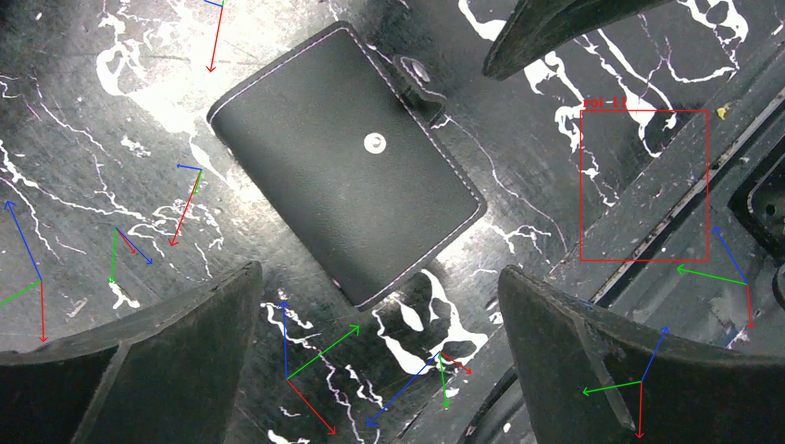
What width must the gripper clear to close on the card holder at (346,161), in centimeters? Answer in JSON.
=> {"estimate_cm": 7.2}
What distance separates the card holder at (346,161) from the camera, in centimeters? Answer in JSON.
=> {"estimate_cm": 16.5}
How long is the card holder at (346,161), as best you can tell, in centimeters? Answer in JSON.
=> {"estimate_cm": 10.4}
